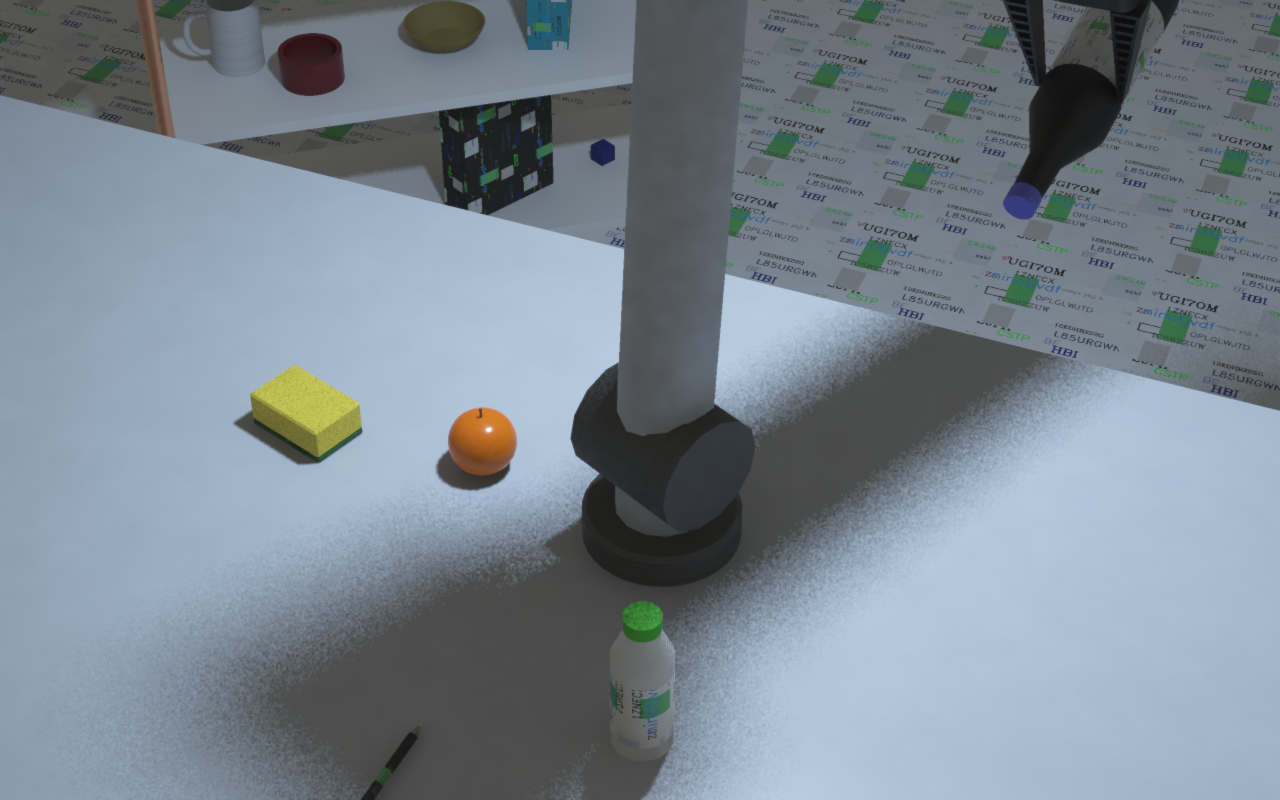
From the viewpoint of this photo, the sponge near 306,413 is 1.93m away.
The z-distance from the camera to the bottle near 1078,102 is 1.95m.
The straight-line distance between the bottle near 1078,102 and point 626,501 is 0.56m.
Of point 1123,299 and point 626,501, the one sitting further away is point 1123,299.
Of the two, point 721,453 and point 734,244, the farther is point 734,244.
